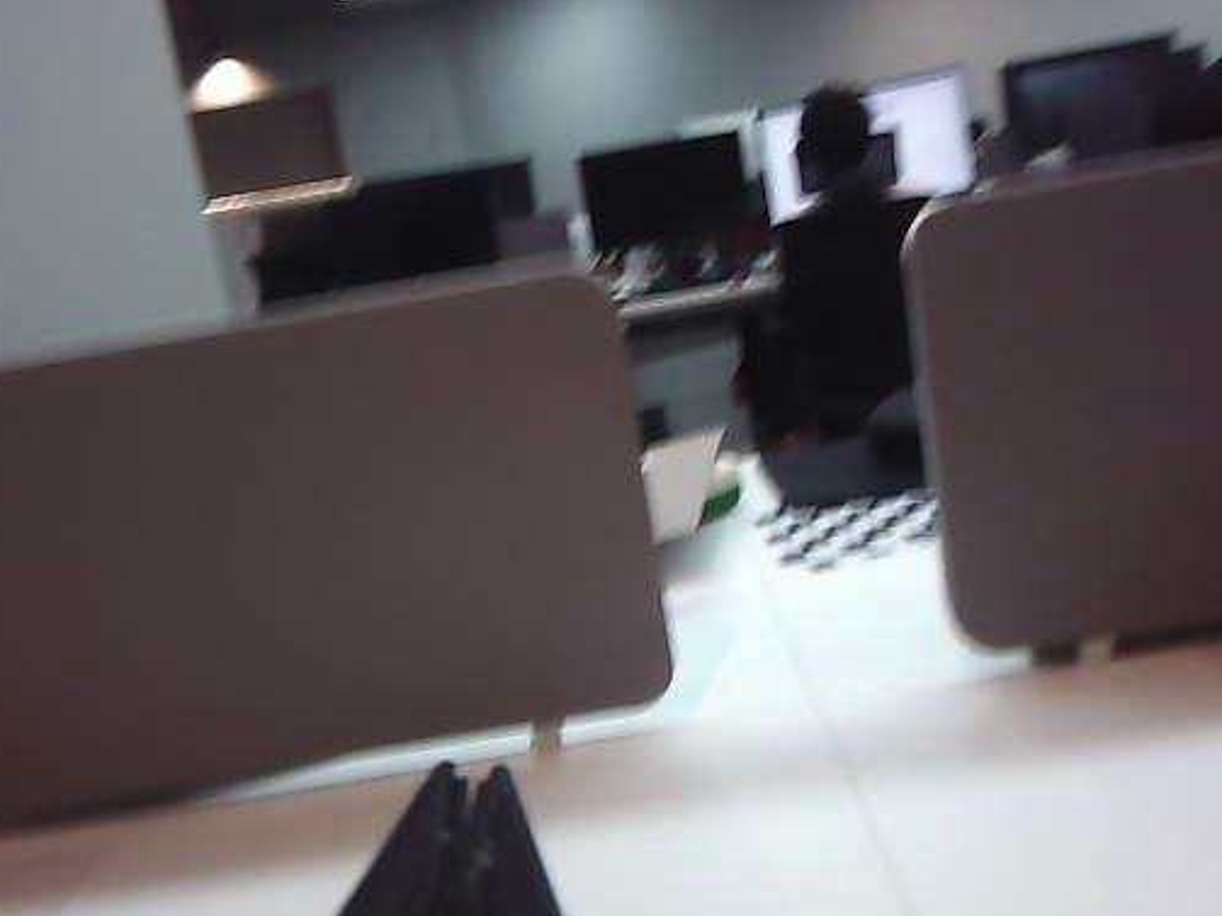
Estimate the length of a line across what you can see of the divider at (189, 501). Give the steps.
True span ~ 32.8 cm
Opposite edges: (158, 342), (244, 781)
Apparent span = sqrt((244 - 158)**2 + (781 - 342)**2) = 447 px
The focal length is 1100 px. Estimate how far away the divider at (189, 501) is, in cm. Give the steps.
Depth = focal length * true span / apparent span = 1100 * 32.8 / 447 = 80.7 cm
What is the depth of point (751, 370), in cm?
393.8
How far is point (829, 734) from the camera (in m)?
0.773
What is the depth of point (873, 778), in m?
0.709
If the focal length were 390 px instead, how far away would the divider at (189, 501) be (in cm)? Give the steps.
Depth = focal length * true span / apparent span = 390 * 32.8 / 447 = 28.6 cm
